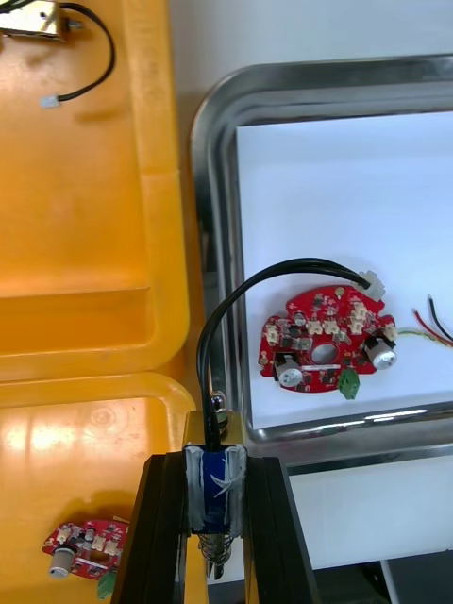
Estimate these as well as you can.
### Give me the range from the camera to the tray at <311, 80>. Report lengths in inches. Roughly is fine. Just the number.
7

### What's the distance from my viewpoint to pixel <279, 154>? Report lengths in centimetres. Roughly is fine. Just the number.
21

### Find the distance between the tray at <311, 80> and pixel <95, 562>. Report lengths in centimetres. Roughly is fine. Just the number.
38

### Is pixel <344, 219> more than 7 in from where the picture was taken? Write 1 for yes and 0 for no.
1

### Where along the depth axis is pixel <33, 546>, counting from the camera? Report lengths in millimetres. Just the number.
301

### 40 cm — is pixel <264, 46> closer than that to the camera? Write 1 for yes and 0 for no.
1

